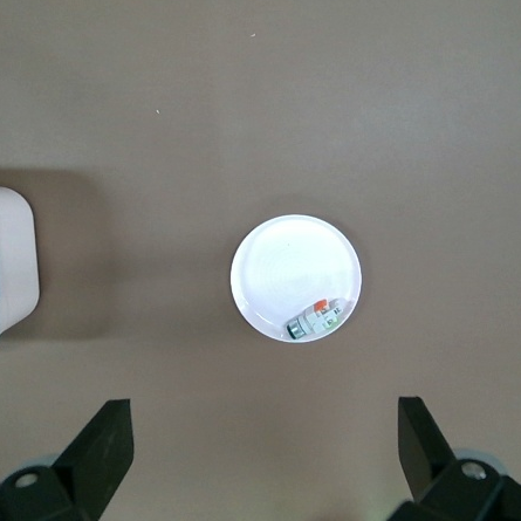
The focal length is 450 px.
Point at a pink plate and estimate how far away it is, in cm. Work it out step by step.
Pixel: (287, 264)
Opposite edges: (230, 278), (361, 278)
Span in the image = 361 - 230 = 131 px
Physical span ≈ 18.6 cm
Distance from the camera = focal length · physical span / span in the image = 450 · 18.6 / 131 = 63.9 cm
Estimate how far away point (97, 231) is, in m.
0.658
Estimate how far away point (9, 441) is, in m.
0.713
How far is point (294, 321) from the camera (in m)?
0.644
